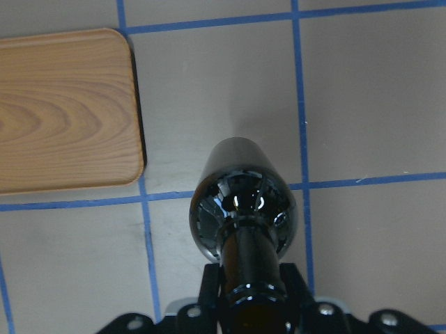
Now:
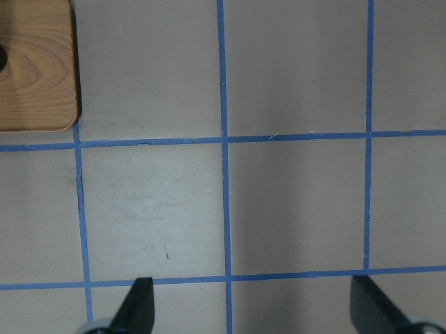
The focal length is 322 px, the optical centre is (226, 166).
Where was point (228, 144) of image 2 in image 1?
[310, 190]
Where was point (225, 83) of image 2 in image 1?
[305, 122]
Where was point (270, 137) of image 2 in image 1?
[357, 181]
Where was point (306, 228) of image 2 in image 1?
[400, 279]
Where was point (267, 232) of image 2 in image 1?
[356, 284]
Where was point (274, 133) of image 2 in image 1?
[363, 176]
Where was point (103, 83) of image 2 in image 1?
[169, 130]
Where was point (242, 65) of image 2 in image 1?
[325, 101]
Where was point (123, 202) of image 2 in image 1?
[195, 257]
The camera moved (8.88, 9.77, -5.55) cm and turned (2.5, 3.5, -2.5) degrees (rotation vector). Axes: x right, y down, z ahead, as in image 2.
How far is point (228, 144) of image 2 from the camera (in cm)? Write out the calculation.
Same point in image 1: (310, 190)
Lens distortion: small
Without the rotation = (310, 190) rotated by (-2.5, -3.5, 2.5) degrees = (288, 207)
Shift in y = 207 - 144 = 63 px
Pixels from centre = 207 - 166 = 41 px
Depth = (focal length * move down - pixels from centre * move ahead) / shift = (322 * 9.77 - 41 * (-5.55)) / 63 = (3145.94 - (-227.55)) / 63 = 3373.49 / 63 = 53.5 cm
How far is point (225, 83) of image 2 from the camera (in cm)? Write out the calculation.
Same point in image 1: (305, 122)
Lens distortion: small
Without the rotation = (305, 122) rotated by (-2.5, -3.5, 2.5) degrees = (286, 140)
Shift in x = 286 - 225 = 61 px
Pixels from centre = 286 - 226 = 60 px
Depth = (focal length * move right - pixels from centre * move ahead) / shift = (322 * 8.88 - 60 * (-5.55)) / 61 = (2859.36 - (-333)) / 61 = 3192.36 / 61 = 52.3 cm
